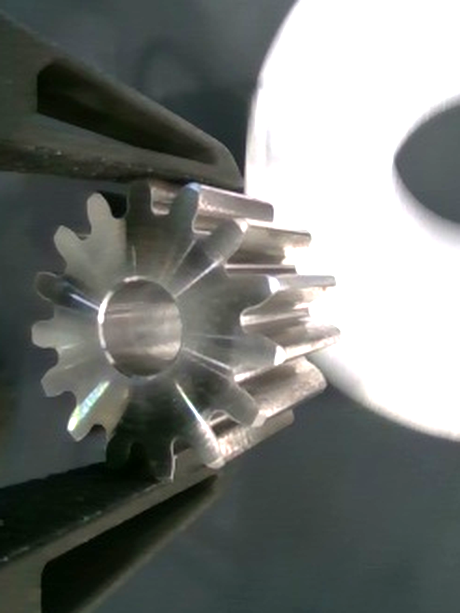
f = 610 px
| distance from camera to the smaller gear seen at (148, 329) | 10.4 centimeters |
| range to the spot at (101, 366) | 10.5 centimeters |
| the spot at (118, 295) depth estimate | 10.3 centimeters |
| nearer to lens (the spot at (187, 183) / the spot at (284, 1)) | the spot at (187, 183) |
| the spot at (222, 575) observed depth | 20.7 centimeters |
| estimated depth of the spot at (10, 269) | 22.7 centimeters |
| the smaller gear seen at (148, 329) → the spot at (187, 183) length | 2.6 centimeters |
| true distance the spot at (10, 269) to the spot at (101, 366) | 14.0 centimeters |
